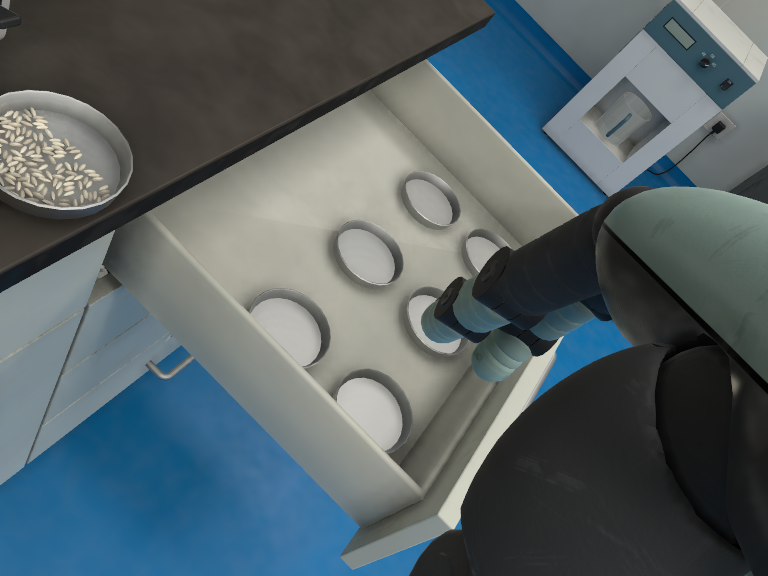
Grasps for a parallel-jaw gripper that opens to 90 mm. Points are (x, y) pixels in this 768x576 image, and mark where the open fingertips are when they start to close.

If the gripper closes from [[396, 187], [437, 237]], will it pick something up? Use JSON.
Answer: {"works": true}

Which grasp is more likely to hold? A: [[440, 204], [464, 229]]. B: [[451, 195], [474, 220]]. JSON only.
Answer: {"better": "A", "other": "finger_hits_object"}

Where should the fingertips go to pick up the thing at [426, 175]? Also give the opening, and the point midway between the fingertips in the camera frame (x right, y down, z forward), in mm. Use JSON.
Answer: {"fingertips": [[438, 202], [468, 224]], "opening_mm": 52, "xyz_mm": [95, -102, 896]}

